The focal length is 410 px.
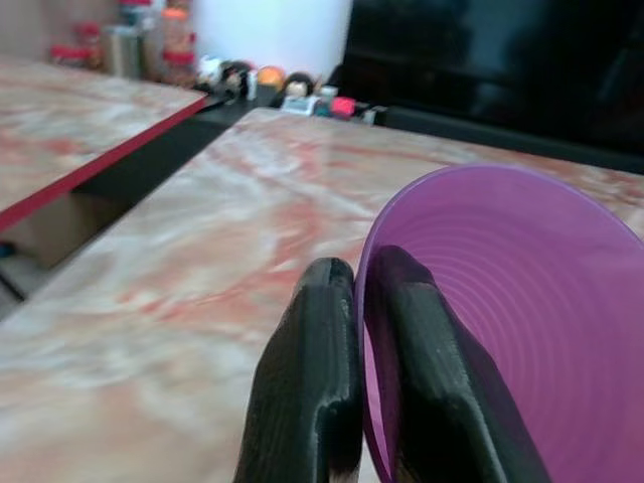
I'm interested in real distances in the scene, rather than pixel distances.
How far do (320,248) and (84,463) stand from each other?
9.82 inches

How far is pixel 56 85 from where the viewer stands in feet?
2.48

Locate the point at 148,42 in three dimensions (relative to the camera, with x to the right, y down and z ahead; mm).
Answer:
(-528, -589, 1202)

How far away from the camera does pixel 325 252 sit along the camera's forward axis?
1.287 feet

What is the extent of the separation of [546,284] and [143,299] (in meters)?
0.28

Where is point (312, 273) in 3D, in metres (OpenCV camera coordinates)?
(-0.003, 0.007, 0.086)

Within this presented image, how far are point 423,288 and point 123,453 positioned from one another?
0.21 meters

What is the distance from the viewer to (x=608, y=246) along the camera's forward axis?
11.4cm

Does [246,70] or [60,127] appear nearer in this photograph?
[60,127]

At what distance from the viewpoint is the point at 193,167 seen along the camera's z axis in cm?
51.5

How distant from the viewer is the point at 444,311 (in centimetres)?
6.9

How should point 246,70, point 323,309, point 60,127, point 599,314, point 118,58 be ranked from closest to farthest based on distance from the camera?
point 323,309 < point 599,314 < point 60,127 < point 118,58 < point 246,70

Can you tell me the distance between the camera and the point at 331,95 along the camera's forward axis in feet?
4.32

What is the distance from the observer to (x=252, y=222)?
1.378ft

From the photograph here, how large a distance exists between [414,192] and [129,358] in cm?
22.8

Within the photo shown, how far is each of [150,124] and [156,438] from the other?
53.3cm

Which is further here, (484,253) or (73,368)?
(73,368)

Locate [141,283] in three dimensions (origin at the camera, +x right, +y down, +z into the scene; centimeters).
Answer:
(-14.6, 3.3, 32.1)

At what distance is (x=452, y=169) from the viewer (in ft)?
0.38

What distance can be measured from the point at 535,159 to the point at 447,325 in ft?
2.65

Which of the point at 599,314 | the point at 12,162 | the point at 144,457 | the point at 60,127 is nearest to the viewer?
the point at 599,314

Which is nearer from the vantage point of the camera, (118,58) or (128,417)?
(128,417)

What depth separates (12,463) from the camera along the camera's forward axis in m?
0.20
